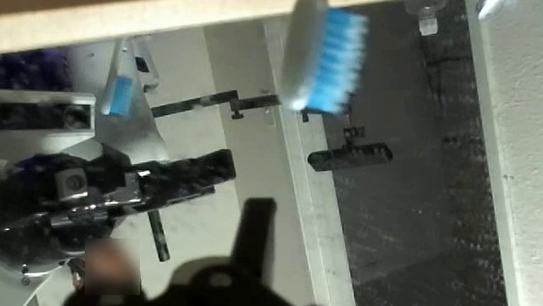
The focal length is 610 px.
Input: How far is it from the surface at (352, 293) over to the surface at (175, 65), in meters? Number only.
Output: 1.1
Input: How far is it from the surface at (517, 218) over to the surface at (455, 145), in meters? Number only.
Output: 0.2
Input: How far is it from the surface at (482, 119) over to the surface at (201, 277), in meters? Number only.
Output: 1.1
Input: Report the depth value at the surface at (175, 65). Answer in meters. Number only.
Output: 2.3
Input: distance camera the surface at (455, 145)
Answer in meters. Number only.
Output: 1.3
